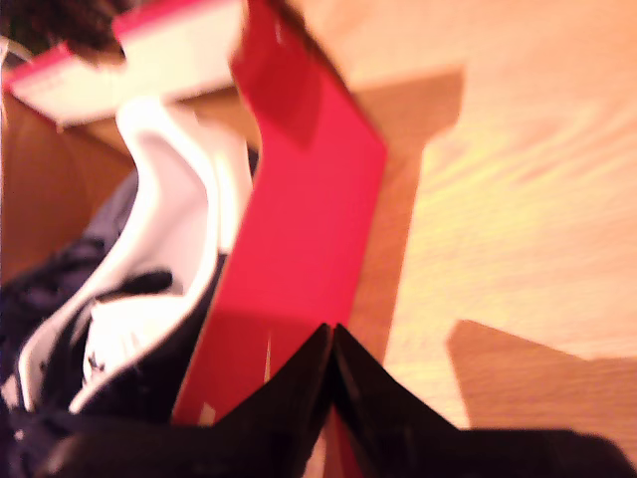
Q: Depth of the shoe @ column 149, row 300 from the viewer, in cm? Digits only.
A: 16
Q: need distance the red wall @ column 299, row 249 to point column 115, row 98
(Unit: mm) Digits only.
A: 161
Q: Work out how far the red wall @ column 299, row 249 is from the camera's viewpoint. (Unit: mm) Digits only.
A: 175
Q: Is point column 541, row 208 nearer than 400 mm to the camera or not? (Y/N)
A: Y
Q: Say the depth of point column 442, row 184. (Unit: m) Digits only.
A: 0.22
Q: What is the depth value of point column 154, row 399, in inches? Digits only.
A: 6
